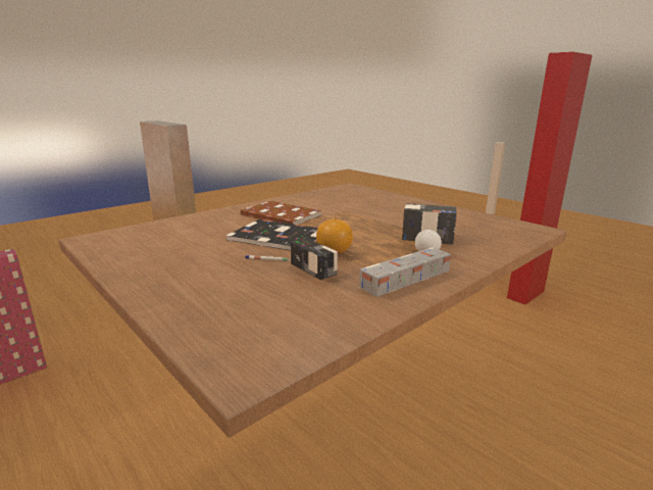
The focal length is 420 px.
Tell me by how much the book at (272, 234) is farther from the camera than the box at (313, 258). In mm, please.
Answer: Around 218 mm, I think.
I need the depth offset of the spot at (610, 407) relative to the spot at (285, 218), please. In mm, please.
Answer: 678 mm farther.
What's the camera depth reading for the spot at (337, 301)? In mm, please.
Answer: Approximately 732 mm.
